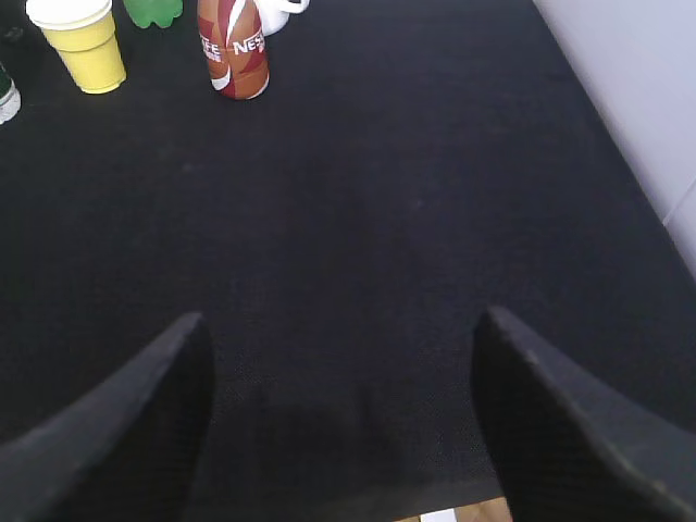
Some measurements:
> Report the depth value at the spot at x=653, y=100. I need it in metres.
It's 0.463 metres away.
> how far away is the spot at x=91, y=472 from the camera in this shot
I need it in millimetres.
The spot at x=91, y=472 sits about 66 millimetres away.
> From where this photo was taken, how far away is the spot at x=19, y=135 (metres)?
The spot at x=19, y=135 sits about 0.473 metres away.
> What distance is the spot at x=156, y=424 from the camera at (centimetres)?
About 8.8 centimetres from the camera.
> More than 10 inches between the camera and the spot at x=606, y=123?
yes
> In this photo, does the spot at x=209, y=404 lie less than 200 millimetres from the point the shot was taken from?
yes
